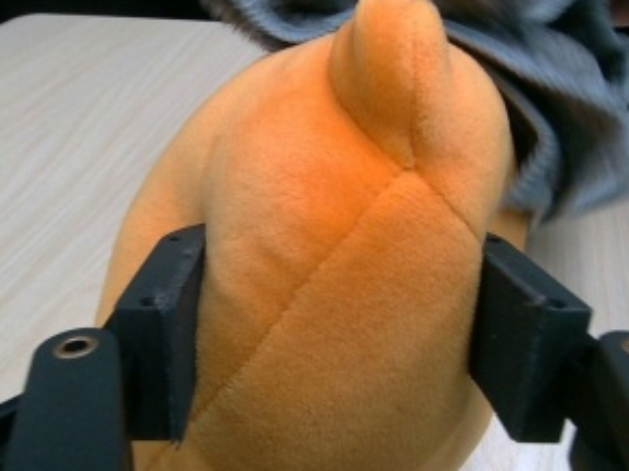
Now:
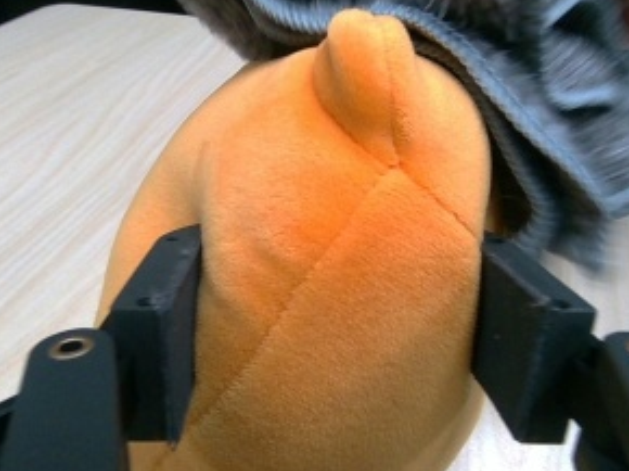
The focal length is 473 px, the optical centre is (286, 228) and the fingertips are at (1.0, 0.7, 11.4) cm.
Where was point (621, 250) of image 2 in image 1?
[610, 236]
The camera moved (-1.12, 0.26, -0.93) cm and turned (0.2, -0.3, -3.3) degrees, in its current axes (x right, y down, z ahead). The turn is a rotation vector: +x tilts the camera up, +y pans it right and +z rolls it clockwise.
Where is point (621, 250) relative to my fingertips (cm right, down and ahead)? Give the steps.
In image 1: (610, 236)
Lens distortion: small
Corrected for the turn = (610, 236) rotated by (-0.2, 0.3, 3.3) degrees = (613, 256)
Shift in x = 613 - 621 = -8 px, too small to triangulate
Depth ≈ 23.1 cm
Right of the camera ≈ 16.6 cm
Down from the camera ≈ 1.1 cm
From the fingertips = (right, down, depth) - fingertips = (16.6, 1.1, 23.1) - (1.0, 0.7, 11.4) = (15.6, 0.4, 11.7) cm
Between the fingers? no
